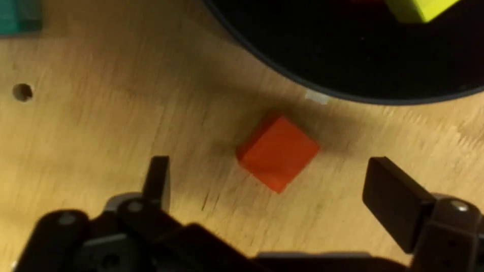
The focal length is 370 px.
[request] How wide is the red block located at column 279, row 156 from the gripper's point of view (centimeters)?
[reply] 3.1
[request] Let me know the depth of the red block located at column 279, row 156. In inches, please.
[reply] 7.3
